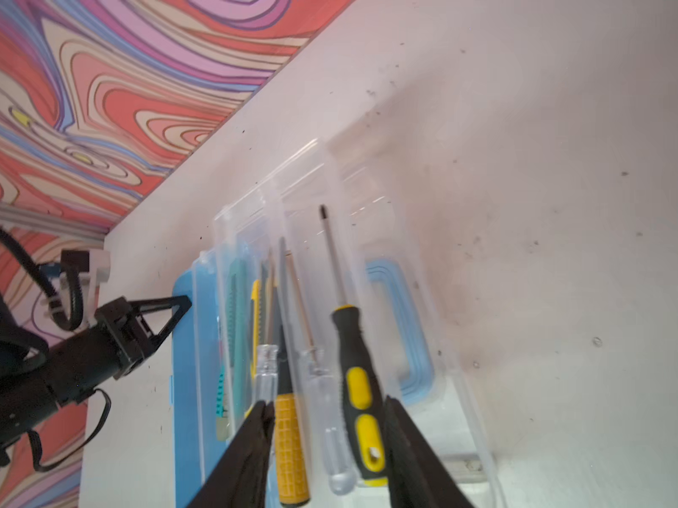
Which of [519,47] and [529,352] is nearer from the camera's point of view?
[529,352]

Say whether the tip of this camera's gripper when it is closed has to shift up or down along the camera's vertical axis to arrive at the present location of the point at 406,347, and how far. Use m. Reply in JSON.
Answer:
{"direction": "down", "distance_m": 0.032}

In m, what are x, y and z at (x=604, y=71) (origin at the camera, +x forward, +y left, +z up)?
(0.232, -0.203, 0.131)

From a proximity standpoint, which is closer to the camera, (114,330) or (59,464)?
(114,330)

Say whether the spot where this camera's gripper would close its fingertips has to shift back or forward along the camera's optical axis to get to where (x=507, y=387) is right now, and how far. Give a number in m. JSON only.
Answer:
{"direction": "forward", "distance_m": 0.130}

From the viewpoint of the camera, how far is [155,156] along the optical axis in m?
0.606

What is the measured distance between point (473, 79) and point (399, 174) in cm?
10.7

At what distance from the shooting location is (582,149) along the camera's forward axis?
0.229 meters

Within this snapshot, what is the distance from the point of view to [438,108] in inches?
11.77

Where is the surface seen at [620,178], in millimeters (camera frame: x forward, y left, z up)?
(215, -198, 51)

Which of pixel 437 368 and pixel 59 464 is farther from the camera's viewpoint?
pixel 59 464

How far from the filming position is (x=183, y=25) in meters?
0.413

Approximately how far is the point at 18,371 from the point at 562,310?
453mm

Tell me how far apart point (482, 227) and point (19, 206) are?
1002 mm

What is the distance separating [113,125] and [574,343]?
743 mm

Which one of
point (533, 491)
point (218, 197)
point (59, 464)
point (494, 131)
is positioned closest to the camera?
point (533, 491)

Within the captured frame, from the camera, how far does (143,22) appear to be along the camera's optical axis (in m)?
0.400

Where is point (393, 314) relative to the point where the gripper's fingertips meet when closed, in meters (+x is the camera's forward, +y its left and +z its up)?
(0.188, -0.059, -0.006)

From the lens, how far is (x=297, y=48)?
1.552 feet

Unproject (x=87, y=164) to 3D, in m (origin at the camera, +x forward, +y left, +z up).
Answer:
(0.589, 0.554, 0.186)

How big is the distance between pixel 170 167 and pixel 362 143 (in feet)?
1.714

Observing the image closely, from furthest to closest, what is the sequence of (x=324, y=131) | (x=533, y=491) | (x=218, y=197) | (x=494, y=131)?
1. (x=218, y=197)
2. (x=324, y=131)
3. (x=494, y=131)
4. (x=533, y=491)

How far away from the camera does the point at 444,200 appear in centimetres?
27.8

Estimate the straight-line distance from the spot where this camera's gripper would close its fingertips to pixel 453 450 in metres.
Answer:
0.197

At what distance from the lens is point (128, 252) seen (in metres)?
0.661

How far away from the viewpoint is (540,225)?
0.233 metres

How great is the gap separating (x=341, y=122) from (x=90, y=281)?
1.149ft
